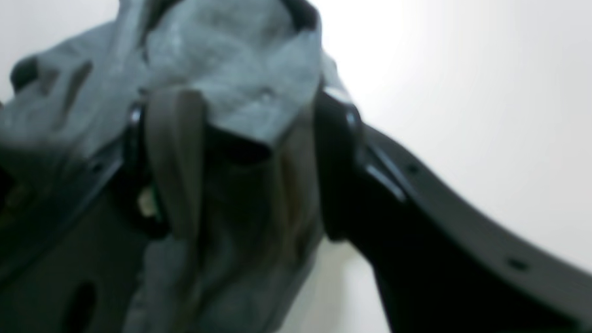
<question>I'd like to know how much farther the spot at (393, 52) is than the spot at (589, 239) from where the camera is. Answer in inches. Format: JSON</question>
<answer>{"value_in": 1.4}</answer>
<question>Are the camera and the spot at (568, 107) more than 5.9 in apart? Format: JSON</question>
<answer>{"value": true}</answer>
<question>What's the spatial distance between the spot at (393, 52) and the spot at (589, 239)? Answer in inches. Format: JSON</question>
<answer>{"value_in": 5.1}</answer>
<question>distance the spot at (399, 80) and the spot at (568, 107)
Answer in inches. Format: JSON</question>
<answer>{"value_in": 3.2}</answer>
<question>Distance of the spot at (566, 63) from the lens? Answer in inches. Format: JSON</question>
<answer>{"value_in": 7.9}</answer>
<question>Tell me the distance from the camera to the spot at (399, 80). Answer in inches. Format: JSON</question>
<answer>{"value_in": 8.3}</answer>
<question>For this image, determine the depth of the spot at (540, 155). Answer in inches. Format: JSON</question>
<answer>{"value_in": 7.5}</answer>
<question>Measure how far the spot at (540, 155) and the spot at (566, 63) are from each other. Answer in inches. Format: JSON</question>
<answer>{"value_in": 2.1}</answer>
